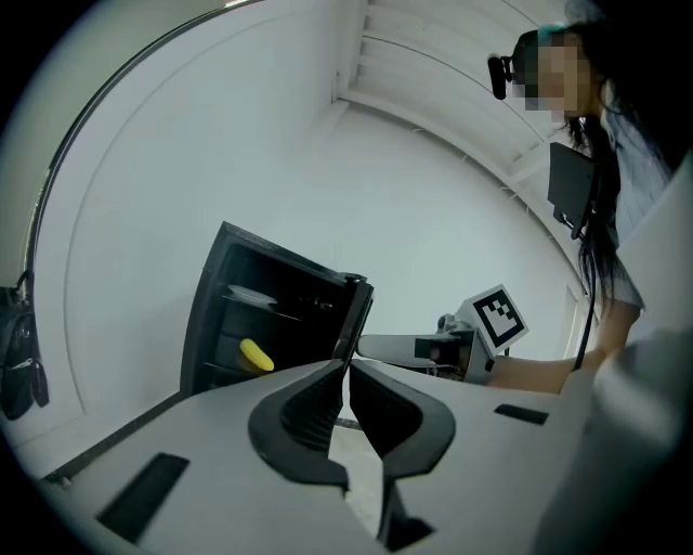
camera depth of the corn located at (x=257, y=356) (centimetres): 48.1
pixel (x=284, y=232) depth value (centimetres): 106.3
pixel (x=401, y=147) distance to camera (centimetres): 122.9
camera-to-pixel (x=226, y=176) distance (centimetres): 59.4
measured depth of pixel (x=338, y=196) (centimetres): 112.8
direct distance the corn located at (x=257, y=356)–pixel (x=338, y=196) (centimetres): 110.6
